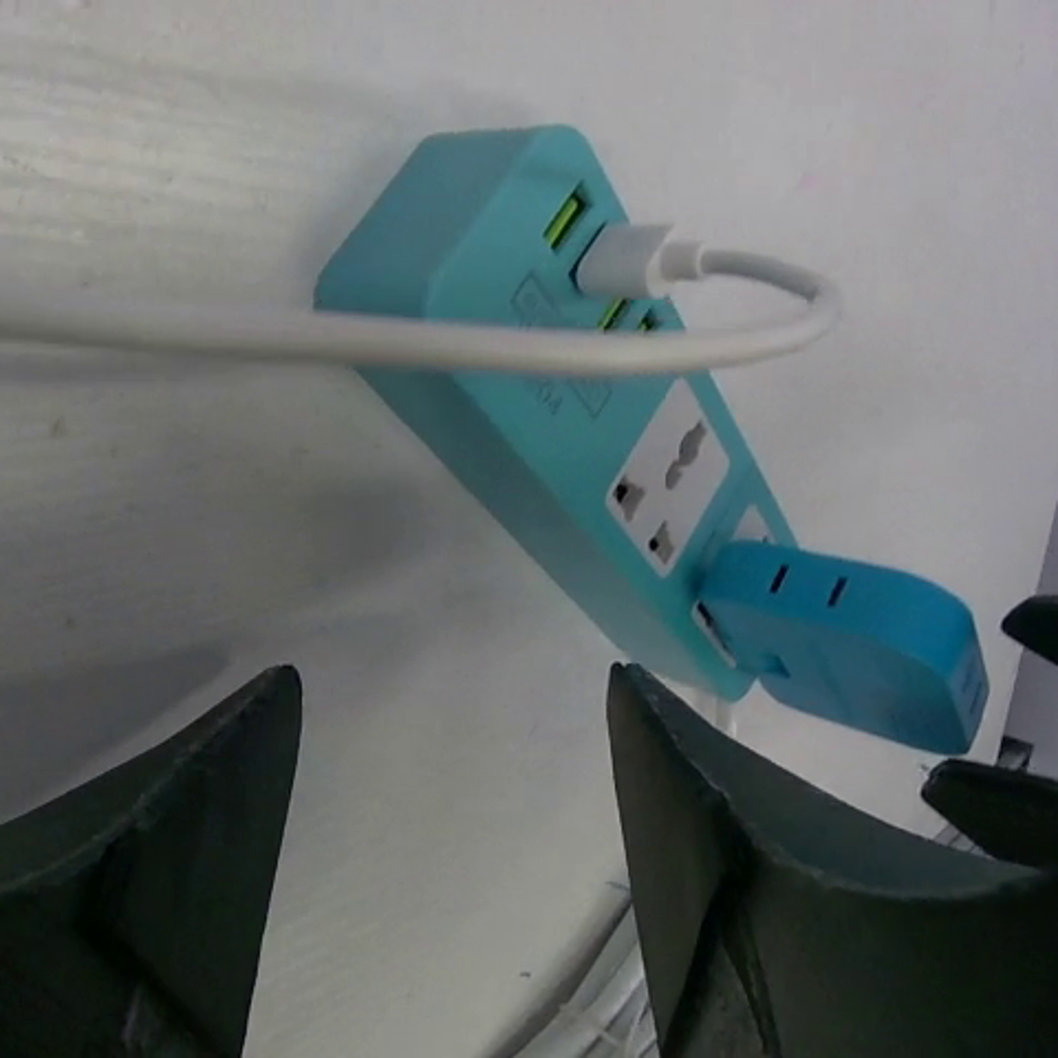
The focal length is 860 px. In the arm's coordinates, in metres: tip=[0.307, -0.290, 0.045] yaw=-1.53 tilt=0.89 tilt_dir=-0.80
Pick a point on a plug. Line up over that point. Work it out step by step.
Plug: at (869, 649)
Spot straight below the gripper: (343, 619)
Error right in the picture ≈ 0.074 m
Error up in the picture ≈ -0.003 m
Picture right, in the arm's axes = (cos(yaw), sin(yaw)) = (cos(-1.53), sin(-1.53)) = (0.041, -0.999)
Picture up, in the arm's axes = (-sin(yaw), cos(yaw)) = (0.999, 0.041)
Move = error right × picture right + error up × picture up = 0.074 × (0.041, -0.999) + (-0.003) × (0.999, 0.041) = (0.000, -0.074) m
Target = tip + move = (0.307, -0.290) + (0.000, -0.074) = (0.307, -0.364) m
Distance to move = √(0.000² + (-0.074)²) = 0.074 m
Lined up before the move (within 0.02 m)? 0.074 ≥ 0.02, so no
